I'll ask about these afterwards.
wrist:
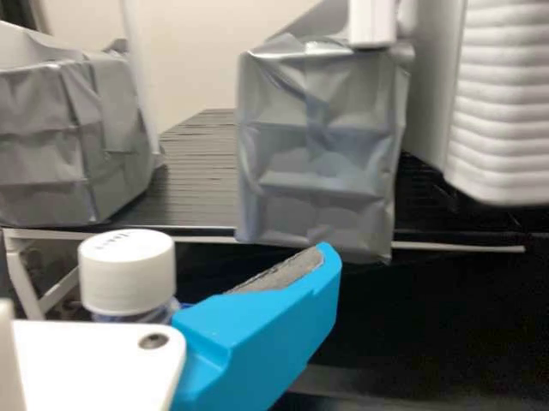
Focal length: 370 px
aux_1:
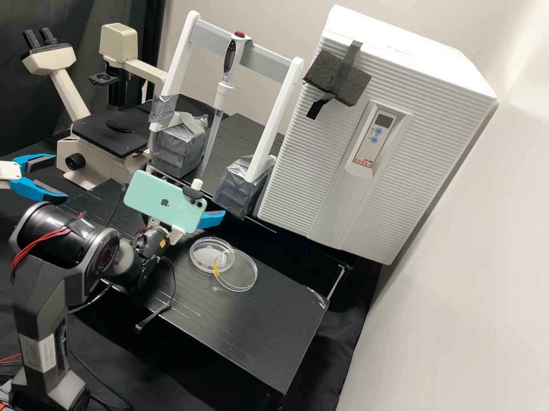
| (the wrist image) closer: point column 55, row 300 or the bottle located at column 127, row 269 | The bottle located at column 127, row 269. |
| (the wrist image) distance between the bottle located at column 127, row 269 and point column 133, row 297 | 12 mm. |
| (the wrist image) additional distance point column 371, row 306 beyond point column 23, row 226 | 84 mm. |
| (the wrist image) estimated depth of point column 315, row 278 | 94 mm. |
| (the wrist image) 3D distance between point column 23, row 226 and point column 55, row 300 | 100 mm. |
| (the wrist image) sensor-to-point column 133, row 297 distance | 159 mm. |
